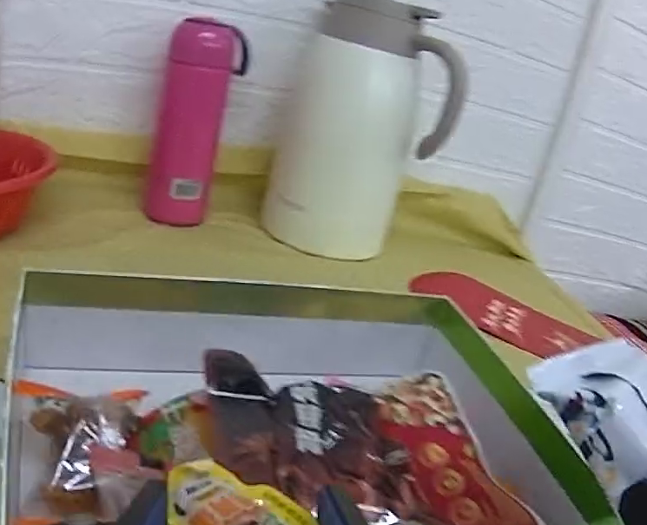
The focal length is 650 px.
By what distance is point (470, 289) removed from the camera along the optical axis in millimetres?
644

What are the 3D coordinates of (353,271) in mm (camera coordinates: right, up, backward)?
(29, -8, -632)

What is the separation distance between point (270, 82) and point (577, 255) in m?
0.528

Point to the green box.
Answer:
(520, 388)

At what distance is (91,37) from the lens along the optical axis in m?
0.587

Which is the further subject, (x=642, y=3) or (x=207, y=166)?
(x=642, y=3)

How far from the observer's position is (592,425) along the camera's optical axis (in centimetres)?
20.7

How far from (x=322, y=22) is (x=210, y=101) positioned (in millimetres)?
136

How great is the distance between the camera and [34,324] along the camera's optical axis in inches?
13.69

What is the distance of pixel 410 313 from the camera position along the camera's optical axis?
0.437 meters

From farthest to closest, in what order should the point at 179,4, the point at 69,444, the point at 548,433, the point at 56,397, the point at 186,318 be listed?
1. the point at 179,4
2. the point at 186,318
3. the point at 548,433
4. the point at 56,397
5. the point at 69,444

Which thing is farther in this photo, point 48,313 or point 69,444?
point 48,313

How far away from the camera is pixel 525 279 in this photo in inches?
29.04

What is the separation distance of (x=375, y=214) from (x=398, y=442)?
0.356 m

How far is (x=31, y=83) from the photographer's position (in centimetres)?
58.5

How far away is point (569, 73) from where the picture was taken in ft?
2.547

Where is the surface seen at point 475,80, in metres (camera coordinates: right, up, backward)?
(0.183, 0.220, -0.742)

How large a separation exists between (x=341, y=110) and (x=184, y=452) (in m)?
0.392
